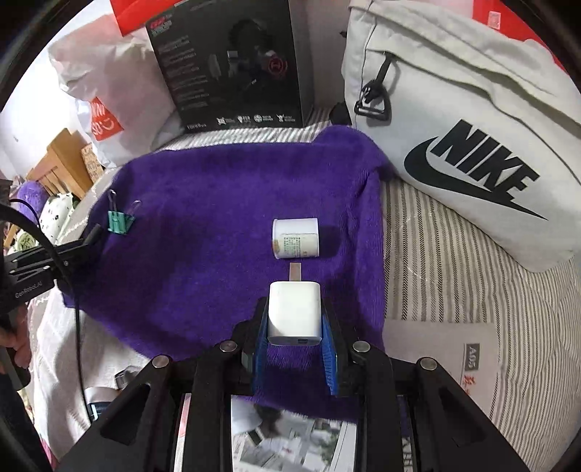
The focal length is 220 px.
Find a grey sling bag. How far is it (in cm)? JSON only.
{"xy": [454, 109], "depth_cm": 11.5}
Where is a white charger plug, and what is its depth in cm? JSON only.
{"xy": [294, 312], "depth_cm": 10.3}
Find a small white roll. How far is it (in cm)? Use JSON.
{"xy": [295, 237], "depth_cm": 15.0}
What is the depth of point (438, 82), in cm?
11.2
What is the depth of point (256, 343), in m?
0.077
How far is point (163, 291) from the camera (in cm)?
16.8
